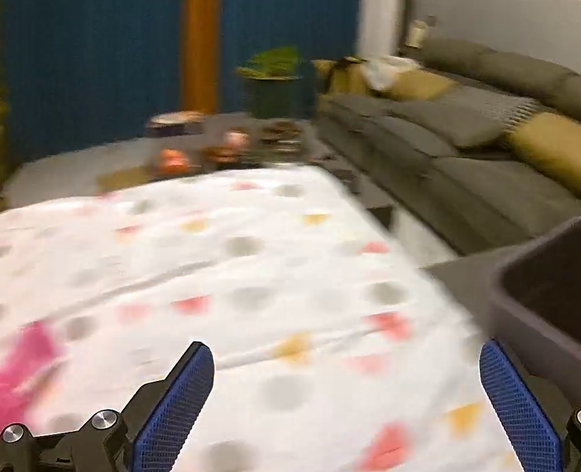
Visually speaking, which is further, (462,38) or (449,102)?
(462,38)

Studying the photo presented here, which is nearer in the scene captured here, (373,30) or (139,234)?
(139,234)

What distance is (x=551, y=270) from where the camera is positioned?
311mm

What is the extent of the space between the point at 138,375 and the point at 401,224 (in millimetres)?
1564

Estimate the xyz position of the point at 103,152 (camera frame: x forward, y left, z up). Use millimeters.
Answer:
(2666, 1547, 679)

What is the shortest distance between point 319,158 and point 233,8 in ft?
7.23

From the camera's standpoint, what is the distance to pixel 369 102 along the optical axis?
7.238 feet

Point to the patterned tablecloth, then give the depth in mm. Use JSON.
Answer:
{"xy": [256, 286], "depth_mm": 321}

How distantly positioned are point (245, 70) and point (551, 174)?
134.5 cm

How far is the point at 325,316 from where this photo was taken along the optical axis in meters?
0.29

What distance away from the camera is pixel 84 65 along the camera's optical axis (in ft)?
7.99

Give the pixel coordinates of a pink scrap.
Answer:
(5, 388)

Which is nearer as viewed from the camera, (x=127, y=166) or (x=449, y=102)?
(x=449, y=102)

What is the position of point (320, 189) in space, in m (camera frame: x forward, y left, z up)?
(0.489, -0.040, 0.063)

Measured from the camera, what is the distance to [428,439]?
0.619 feet

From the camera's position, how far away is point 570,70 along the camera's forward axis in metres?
1.40

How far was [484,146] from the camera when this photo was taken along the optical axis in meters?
1.52

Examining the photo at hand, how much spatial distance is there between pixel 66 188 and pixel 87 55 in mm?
1205

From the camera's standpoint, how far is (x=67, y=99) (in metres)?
2.51
